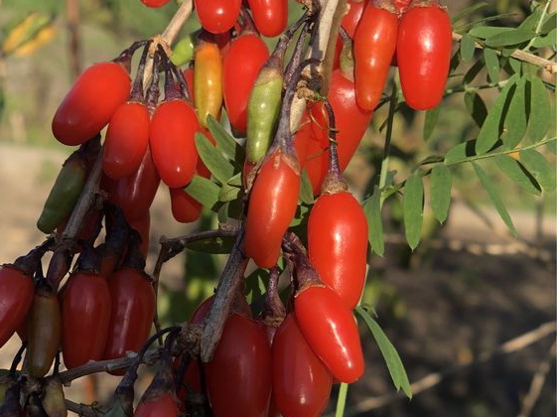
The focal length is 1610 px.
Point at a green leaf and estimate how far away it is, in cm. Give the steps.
Position in the image: (387, 352)
Opposite edges: (360, 305), (410, 396)
Size in the image = sqrt((410 - 360)^2 + (396 - 305)^2) = 104 px
Physical size: about 1.7 cm
Distance = focal length * physical size / size in the image = 1610 * 1.7 / 104 = 26.3 cm
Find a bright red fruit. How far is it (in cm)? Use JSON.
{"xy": [240, 379], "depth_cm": 24.9}
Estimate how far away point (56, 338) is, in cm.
26.3
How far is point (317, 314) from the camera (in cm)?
24.3
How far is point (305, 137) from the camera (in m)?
0.259
